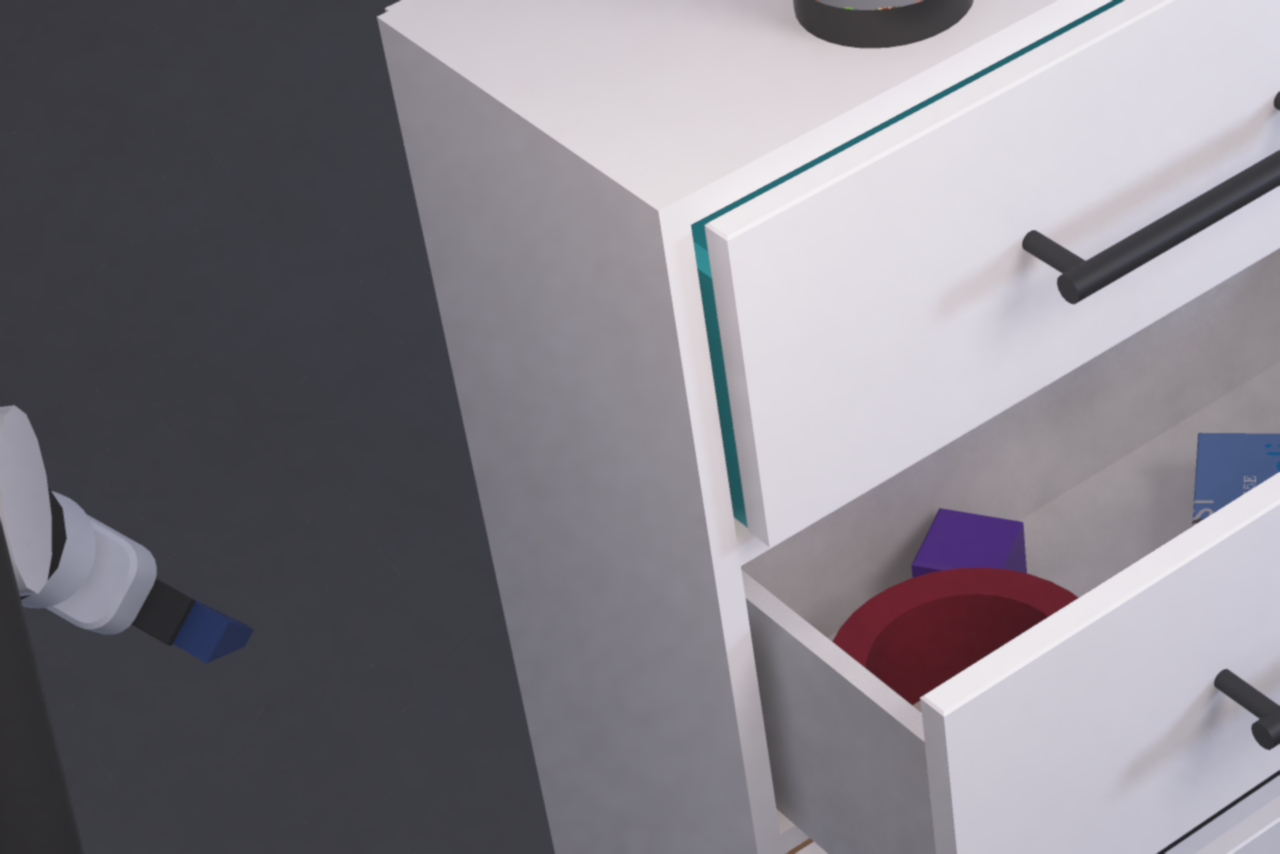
The photo places the spot at pixel [1100, 758] at a depth of 1.08 meters.
The estimated distance from the spot at pixel [787, 484] to the spot at pixel [1149, 341] is 0.27 meters.
Looking through the camera, the spot at pixel [1237, 835] is about 1.34 meters away.
